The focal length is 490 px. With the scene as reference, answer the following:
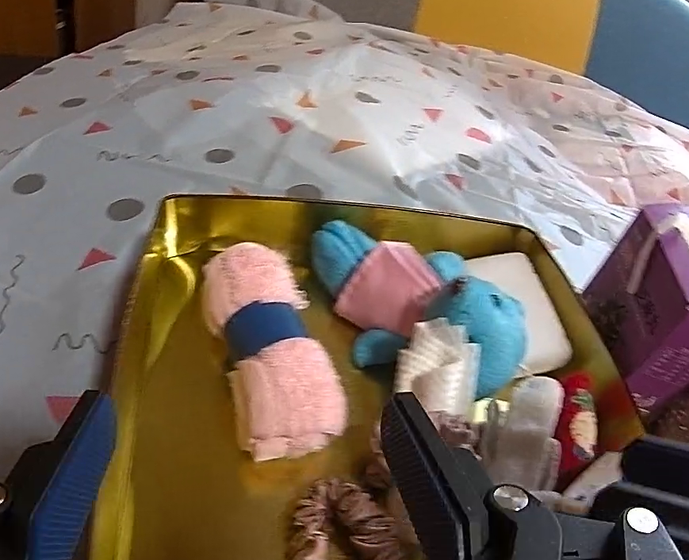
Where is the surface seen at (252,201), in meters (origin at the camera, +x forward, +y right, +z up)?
(0.319, -0.061, 0.053)

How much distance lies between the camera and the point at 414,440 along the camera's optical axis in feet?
0.335

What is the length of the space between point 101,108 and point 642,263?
0.538 meters

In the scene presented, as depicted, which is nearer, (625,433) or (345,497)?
(345,497)

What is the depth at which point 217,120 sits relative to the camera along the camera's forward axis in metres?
0.478

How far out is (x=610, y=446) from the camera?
0.844ft

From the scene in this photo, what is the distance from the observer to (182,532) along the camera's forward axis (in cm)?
19.6

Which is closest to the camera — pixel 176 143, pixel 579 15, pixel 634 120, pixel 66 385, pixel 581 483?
pixel 581 483

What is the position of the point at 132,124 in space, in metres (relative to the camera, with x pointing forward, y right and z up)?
(0.450, -0.215, 0.162)

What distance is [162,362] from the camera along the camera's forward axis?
263 mm

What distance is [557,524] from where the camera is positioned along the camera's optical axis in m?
0.072

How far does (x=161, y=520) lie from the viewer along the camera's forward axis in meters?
0.197

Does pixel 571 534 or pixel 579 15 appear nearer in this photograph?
pixel 571 534

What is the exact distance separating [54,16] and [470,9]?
3.332 ft

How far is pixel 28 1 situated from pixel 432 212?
1.115 m

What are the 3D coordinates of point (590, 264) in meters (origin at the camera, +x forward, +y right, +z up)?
(0.463, 0.259, 0.014)

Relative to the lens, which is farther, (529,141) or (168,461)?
(529,141)

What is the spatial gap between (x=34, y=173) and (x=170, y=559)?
14.12 inches

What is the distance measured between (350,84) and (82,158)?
337 mm

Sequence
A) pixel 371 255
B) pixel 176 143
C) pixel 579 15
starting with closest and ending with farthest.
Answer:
pixel 371 255 → pixel 176 143 → pixel 579 15

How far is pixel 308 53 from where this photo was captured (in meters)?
0.613

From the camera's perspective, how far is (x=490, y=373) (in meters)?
0.256

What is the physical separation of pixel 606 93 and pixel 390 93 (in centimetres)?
56.6
